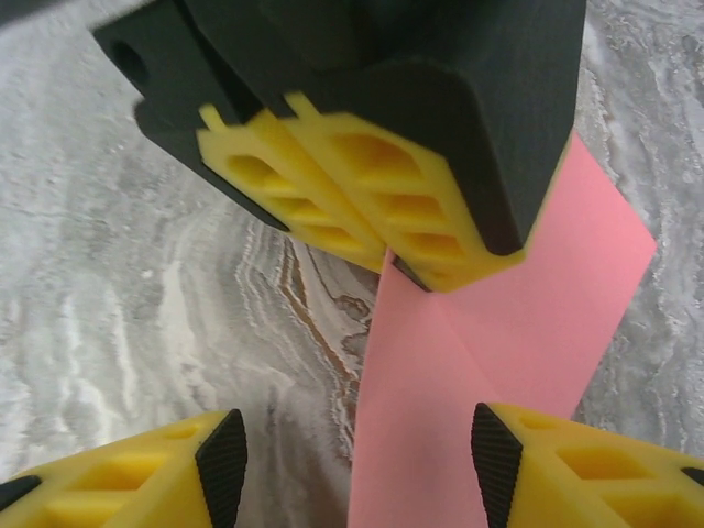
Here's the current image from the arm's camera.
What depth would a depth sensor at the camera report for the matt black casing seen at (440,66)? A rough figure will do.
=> 4 centimetres
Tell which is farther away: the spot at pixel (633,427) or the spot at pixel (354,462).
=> the spot at pixel (633,427)
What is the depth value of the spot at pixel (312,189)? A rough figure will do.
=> 7 centimetres
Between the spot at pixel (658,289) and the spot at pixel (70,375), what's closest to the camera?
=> the spot at pixel (70,375)
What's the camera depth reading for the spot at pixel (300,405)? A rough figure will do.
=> 11 centimetres
